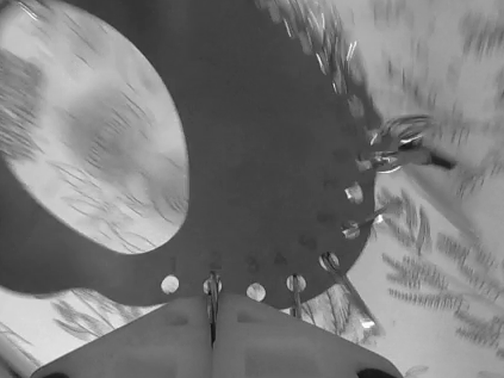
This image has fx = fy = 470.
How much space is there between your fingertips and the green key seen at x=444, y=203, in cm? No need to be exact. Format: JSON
{"value_cm": 12}
